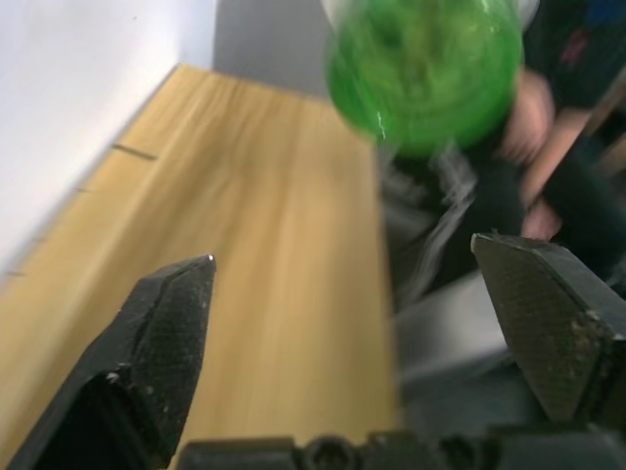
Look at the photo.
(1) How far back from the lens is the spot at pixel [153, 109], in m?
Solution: Depth: 0.459 metres.
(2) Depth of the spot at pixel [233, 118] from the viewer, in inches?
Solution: About 18.9 inches.
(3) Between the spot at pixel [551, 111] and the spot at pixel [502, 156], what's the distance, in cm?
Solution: Straight line: 16.2 centimetres.
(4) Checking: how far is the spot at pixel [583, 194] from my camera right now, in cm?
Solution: Its depth is about 89.4 centimetres.
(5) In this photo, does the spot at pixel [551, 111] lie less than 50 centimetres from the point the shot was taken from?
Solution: no
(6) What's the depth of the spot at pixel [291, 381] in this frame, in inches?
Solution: That's 11.2 inches.
